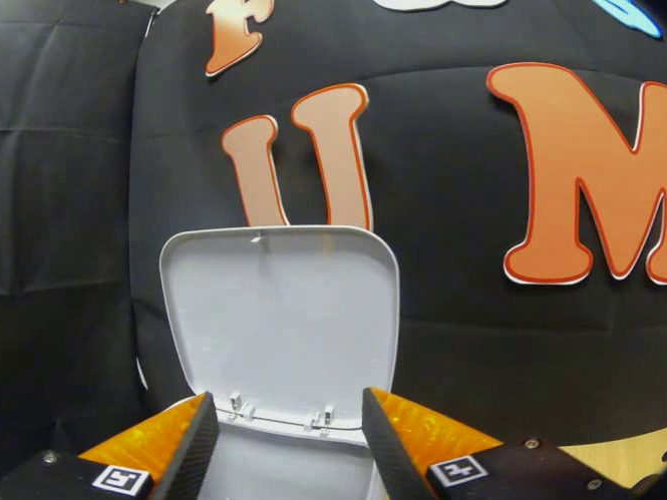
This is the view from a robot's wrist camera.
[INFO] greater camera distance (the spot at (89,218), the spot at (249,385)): spot at (89,218)
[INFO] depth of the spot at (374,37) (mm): 399
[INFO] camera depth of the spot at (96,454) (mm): 67
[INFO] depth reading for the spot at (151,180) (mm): 542
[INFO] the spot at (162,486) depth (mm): 61
